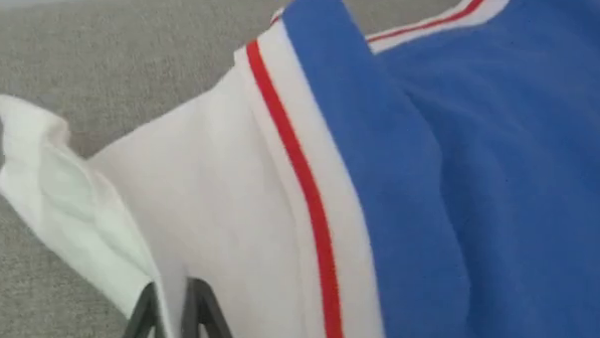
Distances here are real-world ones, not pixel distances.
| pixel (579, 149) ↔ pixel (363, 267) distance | 8.9 centimetres |
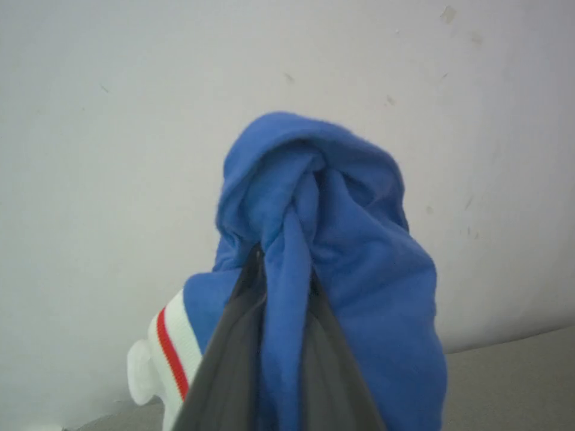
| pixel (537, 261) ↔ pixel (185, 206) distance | 55.6 centimetres |
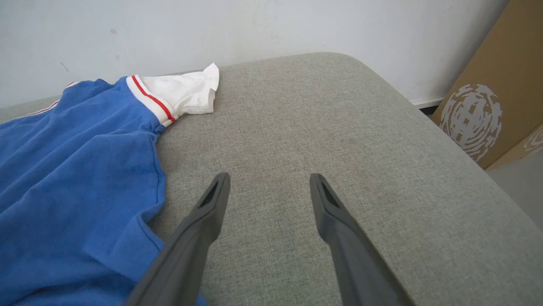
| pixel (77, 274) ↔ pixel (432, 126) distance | 36.6 centimetres |
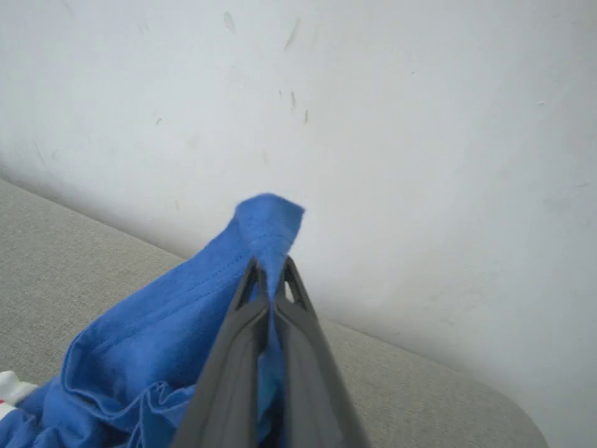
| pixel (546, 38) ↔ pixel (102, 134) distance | 48.7 centimetres |
